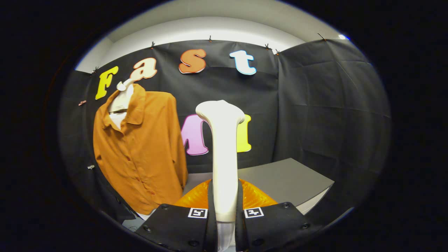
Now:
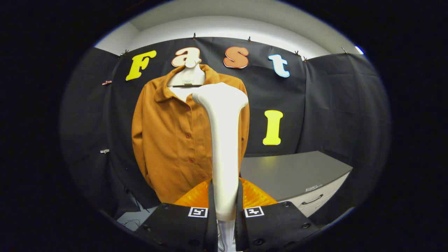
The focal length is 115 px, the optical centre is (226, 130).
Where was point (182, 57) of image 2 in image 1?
[139, 70]
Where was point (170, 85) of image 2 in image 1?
[111, 111]
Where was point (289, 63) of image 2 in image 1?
[257, 58]
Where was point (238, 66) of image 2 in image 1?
[195, 70]
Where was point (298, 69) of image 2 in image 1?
[268, 63]
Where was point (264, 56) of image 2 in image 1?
[225, 54]
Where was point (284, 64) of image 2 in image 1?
[249, 60]
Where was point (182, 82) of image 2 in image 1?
[116, 108]
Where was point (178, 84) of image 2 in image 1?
[115, 110]
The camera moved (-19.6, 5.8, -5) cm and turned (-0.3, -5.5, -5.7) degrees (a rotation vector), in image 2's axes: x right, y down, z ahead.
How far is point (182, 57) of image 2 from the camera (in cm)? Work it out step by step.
Match in image 1: (139, 70)
Lens distortion: too large to triangulate
Estimated depth ≈ 64.2 cm
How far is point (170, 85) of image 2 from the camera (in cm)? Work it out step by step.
Match in image 1: (111, 111)
Lens distortion: too large to triangulate
Estimated depth ≈ 34.3 cm
